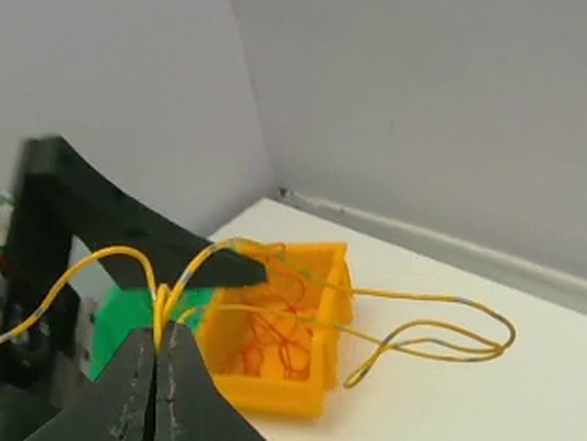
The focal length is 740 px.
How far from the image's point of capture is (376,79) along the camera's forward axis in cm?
81.7

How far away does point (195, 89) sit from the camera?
89.9 cm

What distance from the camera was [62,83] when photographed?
0.768 m

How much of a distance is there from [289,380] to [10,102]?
394 mm

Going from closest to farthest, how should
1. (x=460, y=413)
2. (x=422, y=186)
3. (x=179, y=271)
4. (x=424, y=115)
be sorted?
(x=179, y=271)
(x=460, y=413)
(x=424, y=115)
(x=422, y=186)

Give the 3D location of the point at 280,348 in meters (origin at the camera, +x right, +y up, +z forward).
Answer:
(-0.014, -0.129, 0.753)

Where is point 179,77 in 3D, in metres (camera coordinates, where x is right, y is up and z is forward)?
(-0.136, 0.169, 0.876)

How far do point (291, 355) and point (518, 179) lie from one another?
28.1 centimetres

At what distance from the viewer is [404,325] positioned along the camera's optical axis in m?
0.755

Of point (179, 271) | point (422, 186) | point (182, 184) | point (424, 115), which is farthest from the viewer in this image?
point (182, 184)

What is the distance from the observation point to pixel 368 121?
2.823 ft

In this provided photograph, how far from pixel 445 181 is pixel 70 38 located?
0.428 meters

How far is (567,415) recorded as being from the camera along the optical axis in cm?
63.3

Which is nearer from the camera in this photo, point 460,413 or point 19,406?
point 19,406

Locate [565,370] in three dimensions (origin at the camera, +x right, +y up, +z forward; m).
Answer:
(0.233, -0.130, 0.673)

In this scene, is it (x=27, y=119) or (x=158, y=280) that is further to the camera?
(x=27, y=119)

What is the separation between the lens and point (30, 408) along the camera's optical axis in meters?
0.270

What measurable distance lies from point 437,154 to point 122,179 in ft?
1.159

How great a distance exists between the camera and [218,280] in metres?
0.354

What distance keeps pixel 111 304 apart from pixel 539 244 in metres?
0.440

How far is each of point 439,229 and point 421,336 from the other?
0.177 meters

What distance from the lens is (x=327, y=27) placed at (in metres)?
0.821

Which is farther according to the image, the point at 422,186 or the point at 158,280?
the point at 422,186
